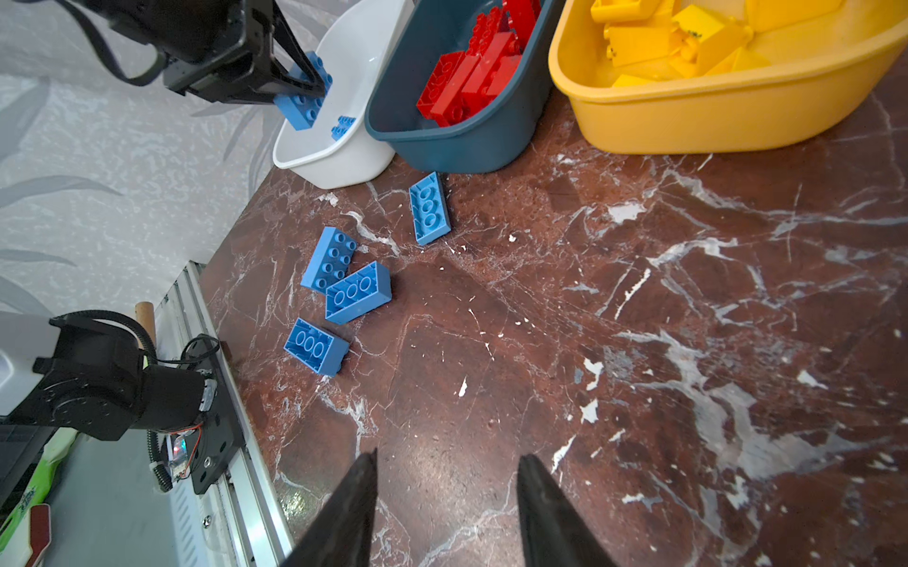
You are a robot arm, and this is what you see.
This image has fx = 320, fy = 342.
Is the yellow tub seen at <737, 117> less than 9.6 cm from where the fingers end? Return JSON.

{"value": false}

